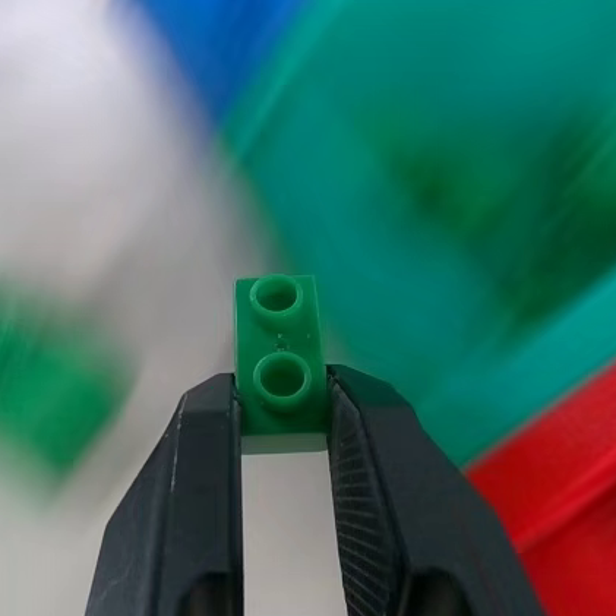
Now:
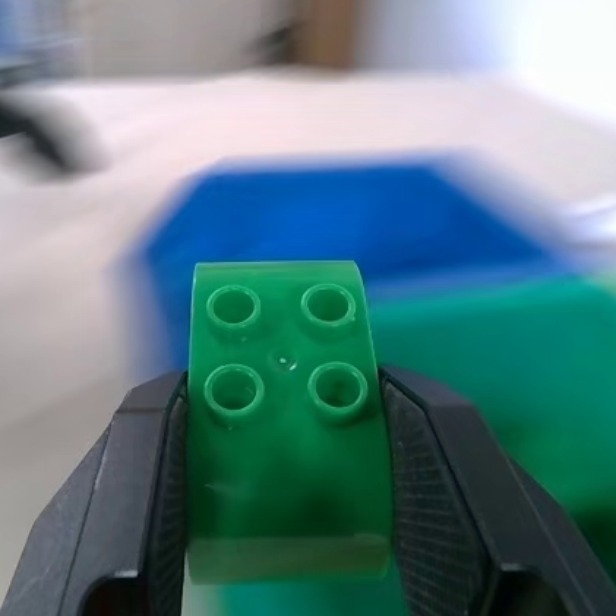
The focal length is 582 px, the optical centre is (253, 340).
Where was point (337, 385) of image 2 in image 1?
moved
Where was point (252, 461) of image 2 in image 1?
moved
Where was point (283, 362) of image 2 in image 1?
moved
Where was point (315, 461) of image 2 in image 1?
moved
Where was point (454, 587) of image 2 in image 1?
on the gripper
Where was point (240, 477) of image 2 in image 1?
moved
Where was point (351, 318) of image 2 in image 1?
moved
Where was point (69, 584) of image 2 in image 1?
on the gripper
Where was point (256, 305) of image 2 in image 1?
moved
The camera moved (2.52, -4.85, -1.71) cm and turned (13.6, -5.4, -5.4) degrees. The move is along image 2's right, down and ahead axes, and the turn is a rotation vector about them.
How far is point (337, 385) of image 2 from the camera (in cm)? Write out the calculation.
In image 1: it moved, so can't triangulate
Depth ≈ 9.1 cm
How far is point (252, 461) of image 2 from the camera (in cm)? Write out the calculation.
In image 1: it moved, so can't triangulate
Depth ≈ 8.5 cm
